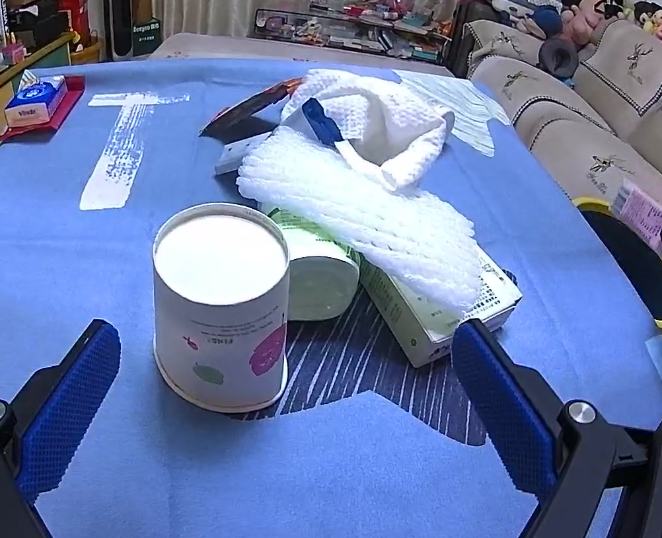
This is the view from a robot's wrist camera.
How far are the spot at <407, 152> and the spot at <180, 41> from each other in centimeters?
248.6 centimetres.
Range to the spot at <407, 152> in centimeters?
25.4 centimetres.
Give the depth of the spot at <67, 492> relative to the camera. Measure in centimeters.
14.6 centimetres.
